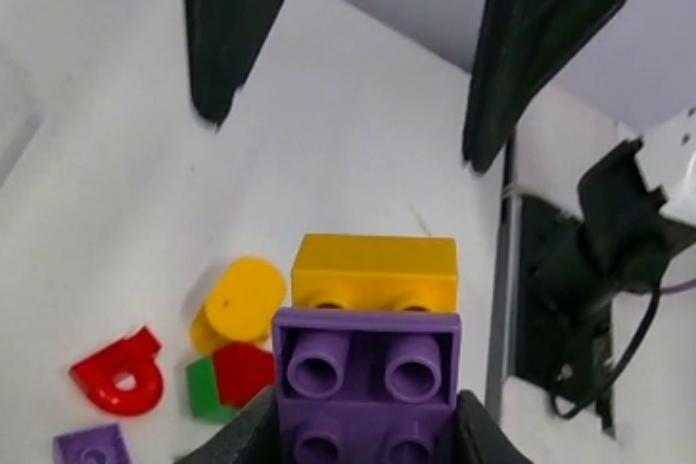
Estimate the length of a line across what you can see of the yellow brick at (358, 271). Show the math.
Actual size ≈ 3.1 cm
Edges: (293, 269), (457, 276)
Apparent size = √((457 - 293)² + (276 - 269)²) = 164 px
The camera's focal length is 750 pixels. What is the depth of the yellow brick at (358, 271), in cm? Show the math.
Distance = focal length × actual size / apparent size = 750 × 3.1 / 164 = 14.2 cm
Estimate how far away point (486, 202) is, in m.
0.657
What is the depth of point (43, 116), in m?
0.472
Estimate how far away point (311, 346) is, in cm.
12.5
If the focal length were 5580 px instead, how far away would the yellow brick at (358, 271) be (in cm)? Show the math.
Distance = focal length × actual size / apparent size = 5580 × 3.1 / 164 = 105.5 cm
